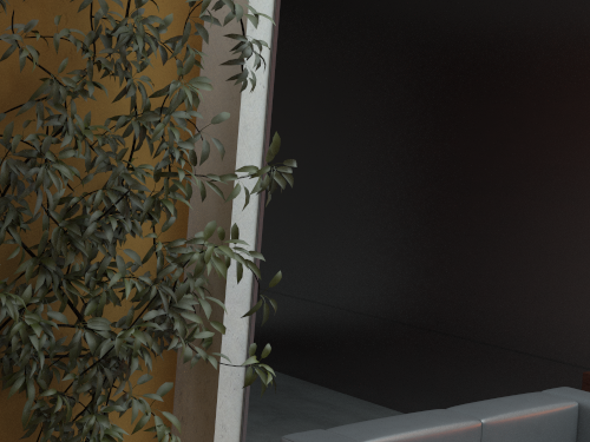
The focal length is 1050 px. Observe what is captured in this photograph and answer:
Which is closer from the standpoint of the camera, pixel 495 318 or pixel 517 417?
pixel 517 417

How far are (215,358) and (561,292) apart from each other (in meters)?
3.45

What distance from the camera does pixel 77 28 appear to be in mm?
3437

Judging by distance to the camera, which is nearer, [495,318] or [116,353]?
[116,353]

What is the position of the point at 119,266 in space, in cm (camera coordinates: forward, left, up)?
(336, 56, -14)

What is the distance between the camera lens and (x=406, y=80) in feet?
24.0

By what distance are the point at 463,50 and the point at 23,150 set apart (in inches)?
172

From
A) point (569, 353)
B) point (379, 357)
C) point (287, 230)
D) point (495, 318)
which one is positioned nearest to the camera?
point (569, 353)

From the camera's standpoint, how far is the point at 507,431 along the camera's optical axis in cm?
477

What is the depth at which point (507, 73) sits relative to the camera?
666cm

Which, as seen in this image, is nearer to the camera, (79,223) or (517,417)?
(79,223)

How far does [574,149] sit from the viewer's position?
630 cm

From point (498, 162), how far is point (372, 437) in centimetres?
296

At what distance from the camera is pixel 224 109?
368 centimetres

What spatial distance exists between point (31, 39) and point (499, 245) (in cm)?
408

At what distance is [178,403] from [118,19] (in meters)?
1.40

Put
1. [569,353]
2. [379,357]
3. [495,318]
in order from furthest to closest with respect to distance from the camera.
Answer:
1. [379,357]
2. [495,318]
3. [569,353]

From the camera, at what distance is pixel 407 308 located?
7.29 metres

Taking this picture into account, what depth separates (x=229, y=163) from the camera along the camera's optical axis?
366 cm

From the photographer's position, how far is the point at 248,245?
3.71 metres

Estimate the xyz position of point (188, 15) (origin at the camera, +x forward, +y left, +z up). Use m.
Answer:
(3.36, 0.35, 0.67)

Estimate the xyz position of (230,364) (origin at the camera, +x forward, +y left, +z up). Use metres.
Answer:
(3.72, 0.22, -0.50)

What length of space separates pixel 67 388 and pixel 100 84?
3.13 feet
